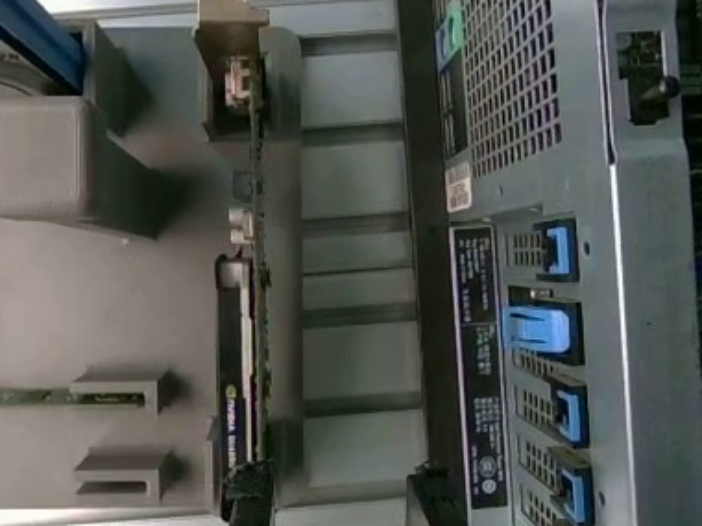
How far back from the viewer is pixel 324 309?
32.2 centimetres

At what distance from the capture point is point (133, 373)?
30.8cm

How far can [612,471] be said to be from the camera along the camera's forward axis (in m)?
0.166

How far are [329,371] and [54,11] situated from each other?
0.199 metres

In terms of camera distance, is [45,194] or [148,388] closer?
[45,194]

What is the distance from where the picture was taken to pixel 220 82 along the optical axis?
263 mm

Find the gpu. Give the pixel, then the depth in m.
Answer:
(242, 346), 0.239 m

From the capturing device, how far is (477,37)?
0.826 ft

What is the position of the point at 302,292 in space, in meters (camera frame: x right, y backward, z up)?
(-0.022, -0.318, -0.013)

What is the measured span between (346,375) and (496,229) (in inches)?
3.55

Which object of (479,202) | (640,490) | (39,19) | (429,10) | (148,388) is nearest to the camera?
(640,490)

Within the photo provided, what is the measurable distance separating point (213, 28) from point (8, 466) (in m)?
0.215

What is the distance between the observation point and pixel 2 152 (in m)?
0.169

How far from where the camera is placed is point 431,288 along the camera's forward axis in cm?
31.0

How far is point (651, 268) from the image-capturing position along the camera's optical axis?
157mm

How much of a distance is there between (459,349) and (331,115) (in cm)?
11.5

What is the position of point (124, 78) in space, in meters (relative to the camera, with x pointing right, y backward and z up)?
(-0.096, -0.305, 0.079)

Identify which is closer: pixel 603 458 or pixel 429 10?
pixel 603 458
